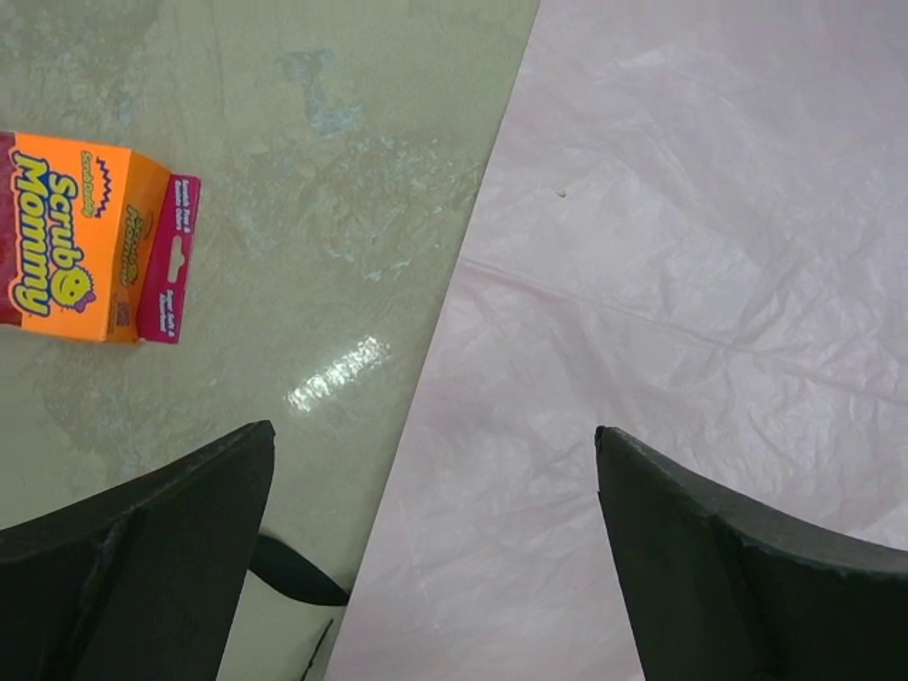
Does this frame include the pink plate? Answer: nope
